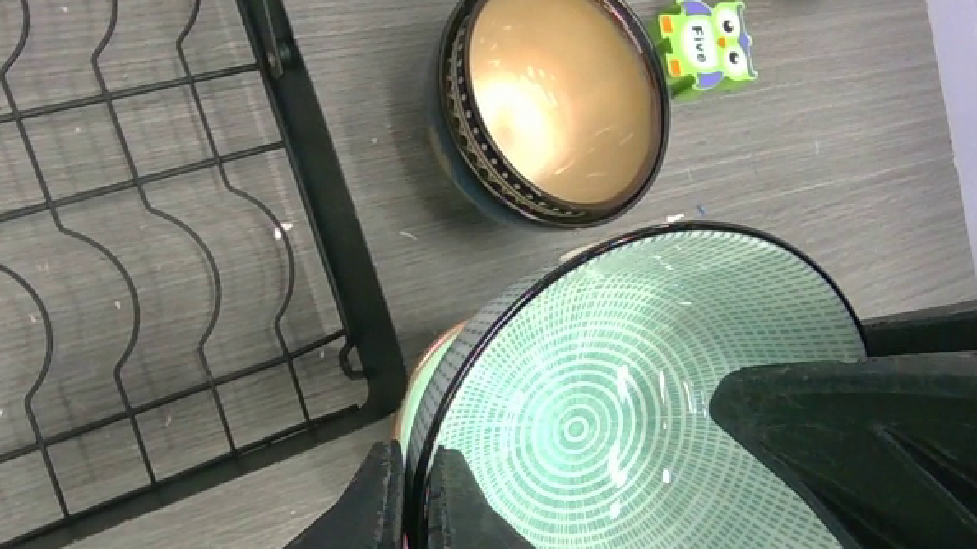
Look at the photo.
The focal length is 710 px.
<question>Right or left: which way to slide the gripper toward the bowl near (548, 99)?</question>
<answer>The bowl near (548, 99)? right.</answer>
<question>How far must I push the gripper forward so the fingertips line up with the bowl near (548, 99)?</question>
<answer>Around 26.5 centimeters to go.</answer>
